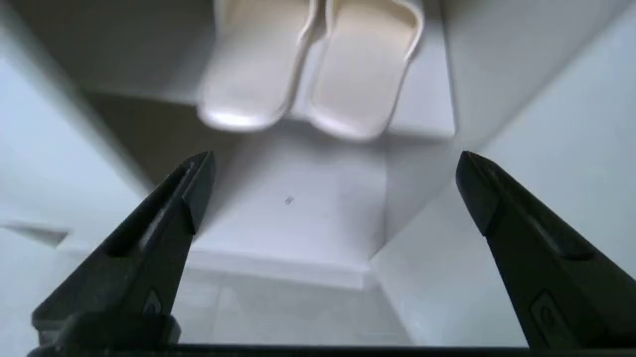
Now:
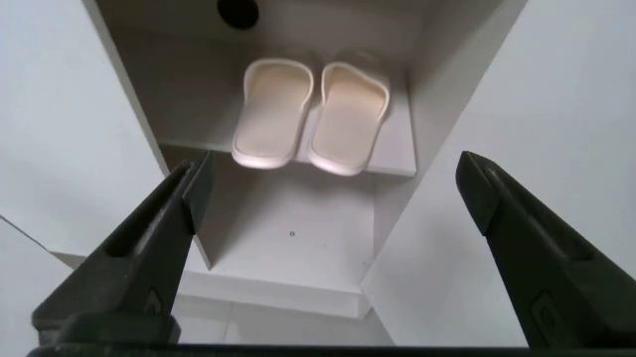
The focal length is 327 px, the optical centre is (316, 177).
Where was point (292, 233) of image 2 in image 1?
[288, 200]
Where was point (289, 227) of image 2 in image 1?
[284, 193]
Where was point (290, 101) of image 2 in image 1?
[283, 31]
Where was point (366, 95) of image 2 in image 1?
[388, 22]
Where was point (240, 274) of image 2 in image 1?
[228, 249]
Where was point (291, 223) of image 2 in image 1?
[287, 188]
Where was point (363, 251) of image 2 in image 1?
[372, 221]
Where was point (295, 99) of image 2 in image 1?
[290, 28]
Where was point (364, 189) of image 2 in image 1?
[376, 147]
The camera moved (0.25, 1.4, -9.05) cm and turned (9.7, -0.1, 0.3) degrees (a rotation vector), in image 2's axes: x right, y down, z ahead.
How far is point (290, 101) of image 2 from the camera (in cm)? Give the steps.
Match in image 1: (283, 31)
Lens distortion: small
With the camera's turn undone = (283, 31) rotated by (-9.7, 0.1, -0.3) degrees = (285, 93)
Shift in y = 93 - 101 = -8 px, too small to triangulate
Depth ≈ 36.9 cm
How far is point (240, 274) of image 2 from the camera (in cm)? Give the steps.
Match in image 1: (228, 249)
Lens distortion: small
With the camera's turn undone = (228, 249) rotated by (-9.7, 0.1, -0.3) degrees = (224, 310)
Shift in y = 310 - 274 = 36 px
Pixels from centre = 310 - 177 = 133 px
Depth = (focal length · move down - pixels from centre · move ahead) / shift = (327 · 1.4 - 133 · (-9.05)) / 36 = (457.8 - (-1203.65)) / 36 = 1661.45 / 36 = 46.2 cm
